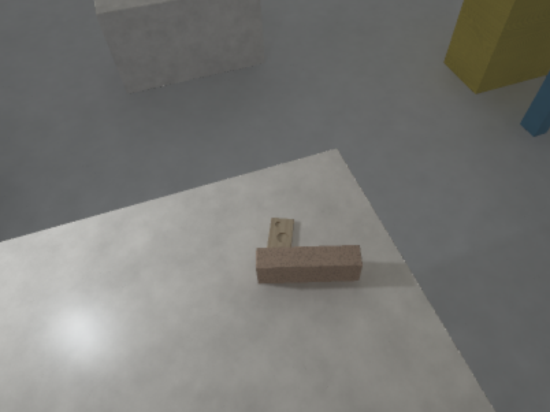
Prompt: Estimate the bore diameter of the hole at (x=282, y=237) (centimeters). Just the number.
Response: 1.9

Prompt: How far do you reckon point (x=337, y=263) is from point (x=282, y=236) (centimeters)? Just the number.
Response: 11.9

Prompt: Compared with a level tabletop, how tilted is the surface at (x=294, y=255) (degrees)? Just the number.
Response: 0

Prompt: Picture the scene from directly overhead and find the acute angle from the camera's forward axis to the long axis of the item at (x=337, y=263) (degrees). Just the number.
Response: 87

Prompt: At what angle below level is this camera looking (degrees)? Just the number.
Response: 54

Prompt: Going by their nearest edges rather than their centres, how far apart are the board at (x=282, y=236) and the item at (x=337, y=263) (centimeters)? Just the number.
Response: 1.4

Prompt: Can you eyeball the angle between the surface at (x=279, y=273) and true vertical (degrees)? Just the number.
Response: 2

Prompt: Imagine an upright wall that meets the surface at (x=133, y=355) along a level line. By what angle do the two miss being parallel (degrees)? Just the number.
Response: 90

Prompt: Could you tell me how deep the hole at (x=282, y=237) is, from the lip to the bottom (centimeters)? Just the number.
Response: 0.5

